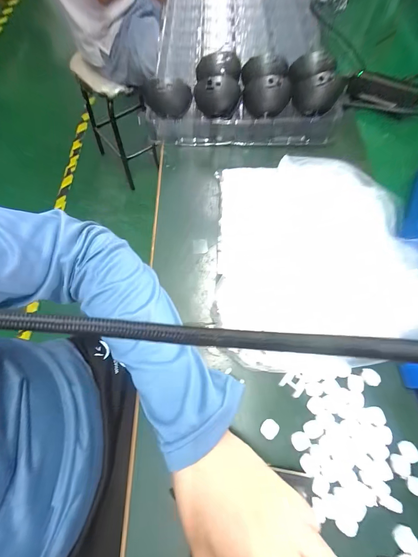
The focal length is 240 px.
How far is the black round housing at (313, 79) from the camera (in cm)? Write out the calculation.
Opposite edges: (317, 50), (317, 116)
True size ~ 9.8 cm
Size in the image = 116 - 50 = 66 px
Depth = focal length * true size / size in the image = 240 * 9.8 / 66 = 35.6 cm
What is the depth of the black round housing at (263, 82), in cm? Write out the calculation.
Opposite edges: (266, 53), (266, 118)
True size ~ 10.0 cm
Size in the image = 118 - 53 = 65 px
Depth = focal length * true size / size in the image = 240 * 10.0 / 65 = 36.9 cm
